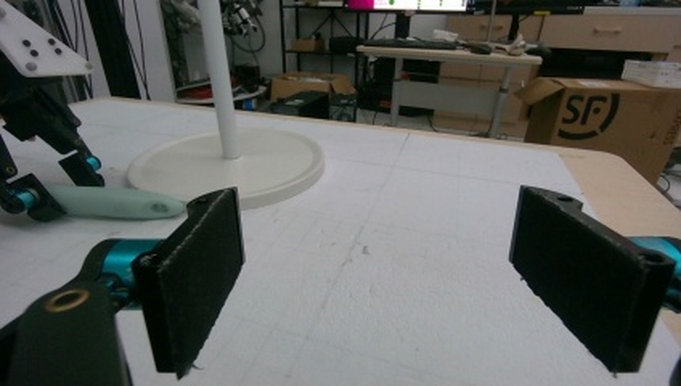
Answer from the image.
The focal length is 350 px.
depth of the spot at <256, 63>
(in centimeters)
approx. 338.2 centimeters

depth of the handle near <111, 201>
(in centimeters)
approx. 28.5 centimeters

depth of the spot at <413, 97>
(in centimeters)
approx. 195.8 centimeters

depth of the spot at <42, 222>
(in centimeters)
approx. 28.7 centimeters

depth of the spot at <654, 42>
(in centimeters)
approx. 202.0 centimeters

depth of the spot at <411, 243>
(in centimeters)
approx. 27.2 centimeters

